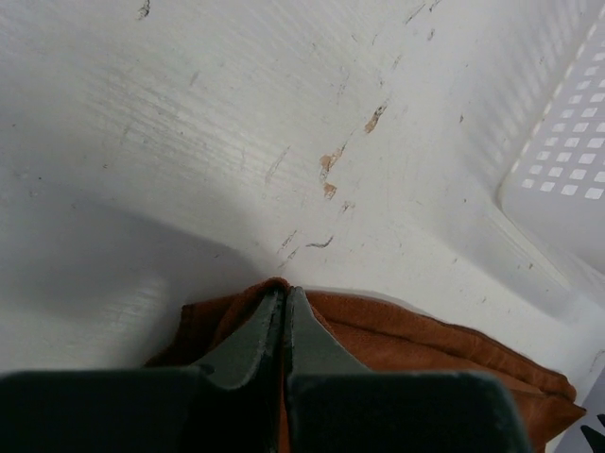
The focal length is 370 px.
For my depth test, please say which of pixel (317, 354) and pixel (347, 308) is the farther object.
Pixel (347, 308).
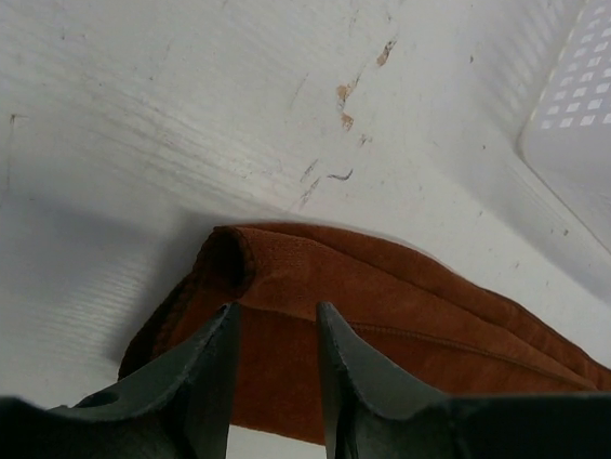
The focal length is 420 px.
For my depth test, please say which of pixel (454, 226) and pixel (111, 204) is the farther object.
Pixel (454, 226).
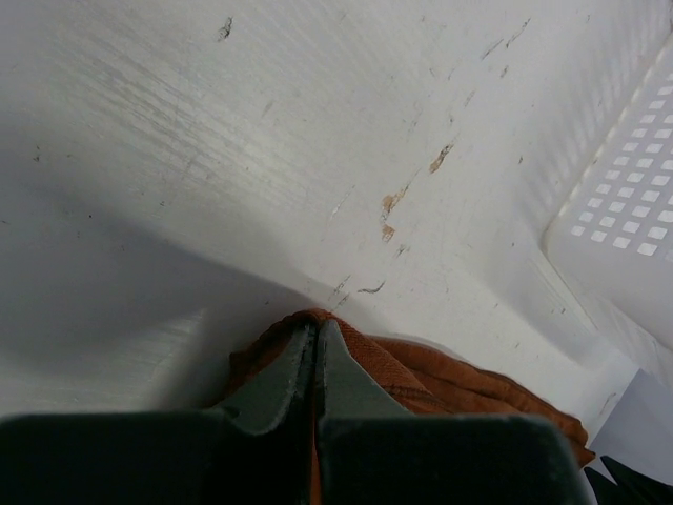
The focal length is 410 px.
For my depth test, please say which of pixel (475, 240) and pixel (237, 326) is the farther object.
Pixel (475, 240).
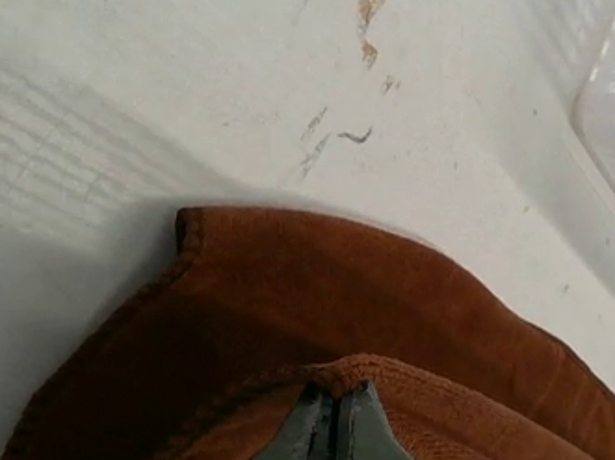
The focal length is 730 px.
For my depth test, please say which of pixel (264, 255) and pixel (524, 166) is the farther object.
Pixel (524, 166).
